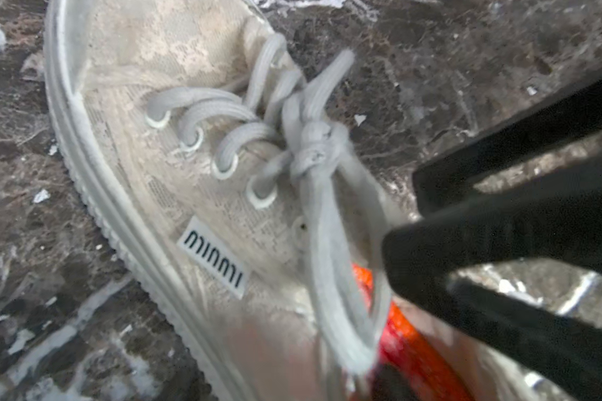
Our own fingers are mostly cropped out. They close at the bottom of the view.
(1) Estimate the straight-line distance from the gripper tips to the shoe at 198,229. Roughly is fine.
Solution: 5 centimetres
